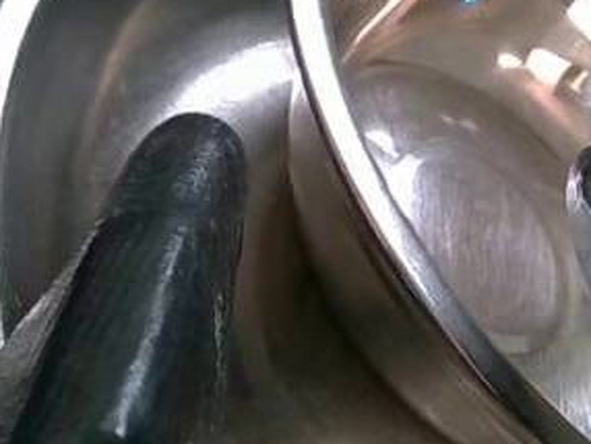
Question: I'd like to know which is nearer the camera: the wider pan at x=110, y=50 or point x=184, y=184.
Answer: point x=184, y=184

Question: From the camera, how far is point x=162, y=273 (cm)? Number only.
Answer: 6.7

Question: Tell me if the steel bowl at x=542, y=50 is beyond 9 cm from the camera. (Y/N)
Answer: Y

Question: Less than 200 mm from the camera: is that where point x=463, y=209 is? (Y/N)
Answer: Y

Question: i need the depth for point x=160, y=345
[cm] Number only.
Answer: 6.2

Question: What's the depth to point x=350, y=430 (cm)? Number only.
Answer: 13.3

